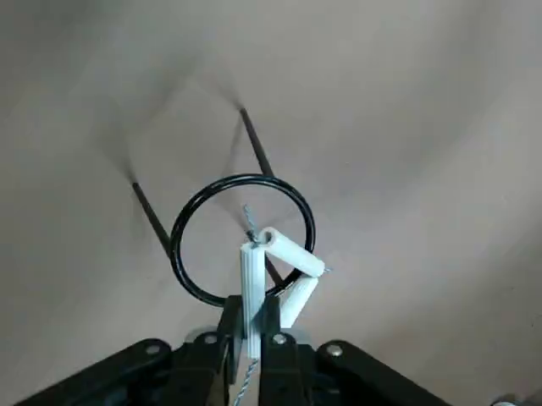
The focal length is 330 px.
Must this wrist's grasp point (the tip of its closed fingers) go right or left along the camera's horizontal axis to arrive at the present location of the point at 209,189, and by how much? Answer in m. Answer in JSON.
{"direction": "left", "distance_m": 0.022}

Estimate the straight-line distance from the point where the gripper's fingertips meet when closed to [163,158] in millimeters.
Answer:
168

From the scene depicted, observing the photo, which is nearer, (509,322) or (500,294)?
(500,294)

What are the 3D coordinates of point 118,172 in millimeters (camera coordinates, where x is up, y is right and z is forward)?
(29, -125, 264)

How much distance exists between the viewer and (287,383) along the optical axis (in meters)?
0.080

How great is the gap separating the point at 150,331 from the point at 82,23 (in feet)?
0.892

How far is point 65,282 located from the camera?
0.284 m

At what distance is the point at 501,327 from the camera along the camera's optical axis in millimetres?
526

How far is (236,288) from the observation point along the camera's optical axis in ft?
1.117

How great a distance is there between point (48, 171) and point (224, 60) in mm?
160

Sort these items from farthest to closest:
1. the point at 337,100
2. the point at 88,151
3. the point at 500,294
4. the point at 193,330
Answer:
the point at 500,294
the point at 193,330
the point at 337,100
the point at 88,151

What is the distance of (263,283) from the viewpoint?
143 millimetres

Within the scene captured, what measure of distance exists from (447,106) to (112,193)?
334 mm

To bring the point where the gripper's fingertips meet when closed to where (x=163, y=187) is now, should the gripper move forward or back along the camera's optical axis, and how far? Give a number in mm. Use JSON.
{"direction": "forward", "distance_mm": 124}

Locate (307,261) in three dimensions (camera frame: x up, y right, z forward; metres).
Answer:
(-0.027, 0.017, 0.162)

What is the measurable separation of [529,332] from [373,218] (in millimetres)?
432

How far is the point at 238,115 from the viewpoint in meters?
0.277

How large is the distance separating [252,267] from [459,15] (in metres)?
0.322

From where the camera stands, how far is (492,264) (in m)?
0.458

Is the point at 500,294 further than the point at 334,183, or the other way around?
the point at 500,294

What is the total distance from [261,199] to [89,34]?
183 millimetres

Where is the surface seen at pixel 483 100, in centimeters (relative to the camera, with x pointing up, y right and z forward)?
(11.6, 22.7, 35.0)

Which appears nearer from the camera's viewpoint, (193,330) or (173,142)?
(173,142)

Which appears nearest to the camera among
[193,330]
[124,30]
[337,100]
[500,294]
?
[124,30]

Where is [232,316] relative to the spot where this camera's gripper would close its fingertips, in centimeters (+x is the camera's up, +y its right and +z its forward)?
(0.8, -0.7, -2.7)

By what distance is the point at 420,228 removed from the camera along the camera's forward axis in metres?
0.390

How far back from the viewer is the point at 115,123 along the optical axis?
0.251 m
